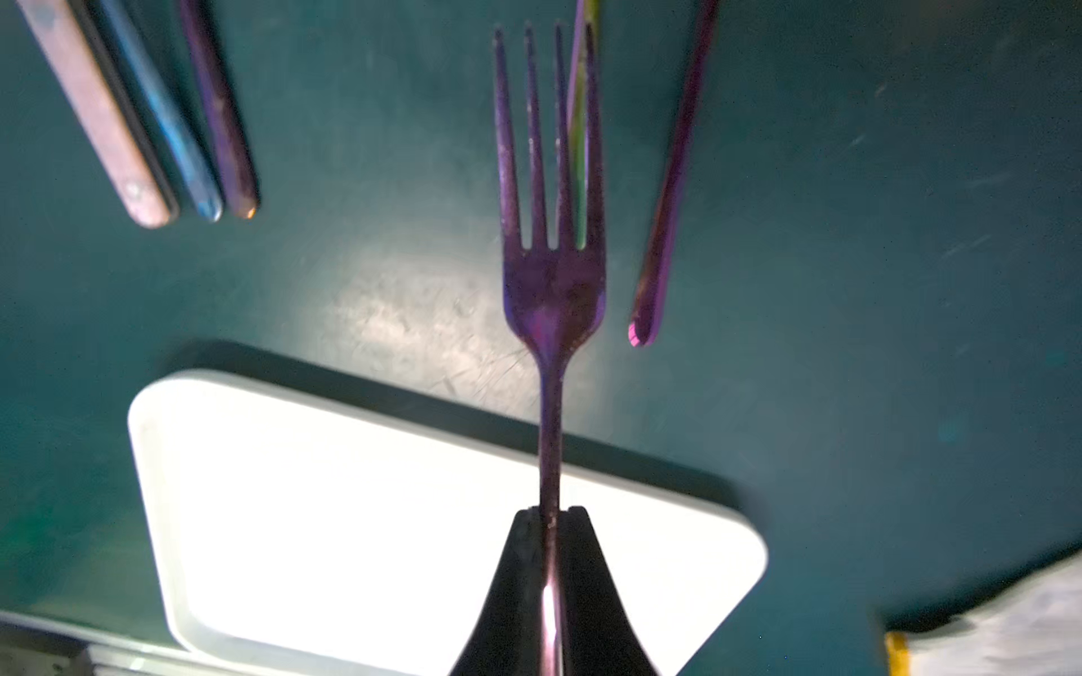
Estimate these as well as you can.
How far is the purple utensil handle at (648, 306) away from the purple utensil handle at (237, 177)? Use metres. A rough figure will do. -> 0.16 m.
